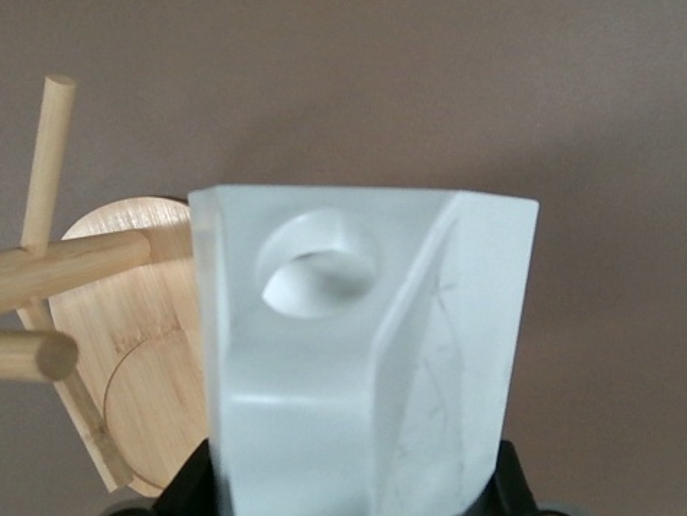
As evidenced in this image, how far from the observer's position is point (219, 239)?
4.07 inches

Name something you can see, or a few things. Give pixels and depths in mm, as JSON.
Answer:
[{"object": "cup", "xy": [357, 382], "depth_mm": 82}]

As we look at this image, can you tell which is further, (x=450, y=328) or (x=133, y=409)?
(x=133, y=409)

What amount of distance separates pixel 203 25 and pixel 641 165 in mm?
316

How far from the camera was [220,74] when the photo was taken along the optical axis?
14.88 inches

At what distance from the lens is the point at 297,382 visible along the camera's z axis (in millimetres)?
83

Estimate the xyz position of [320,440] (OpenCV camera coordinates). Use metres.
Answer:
(-0.003, 0.027, 0.083)

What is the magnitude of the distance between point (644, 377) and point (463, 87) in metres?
0.254

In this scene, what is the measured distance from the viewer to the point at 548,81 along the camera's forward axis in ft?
1.246

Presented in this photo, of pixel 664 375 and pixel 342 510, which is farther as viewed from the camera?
pixel 664 375

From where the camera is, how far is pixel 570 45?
0.377 meters

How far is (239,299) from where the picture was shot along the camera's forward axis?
9.6 cm

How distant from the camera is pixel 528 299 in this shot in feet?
1.300

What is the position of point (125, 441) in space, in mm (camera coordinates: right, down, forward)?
(-149, 126, 393)

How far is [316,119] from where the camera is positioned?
381 millimetres

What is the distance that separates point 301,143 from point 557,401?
263 mm

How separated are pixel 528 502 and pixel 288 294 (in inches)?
2.82

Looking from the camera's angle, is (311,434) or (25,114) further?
(25,114)
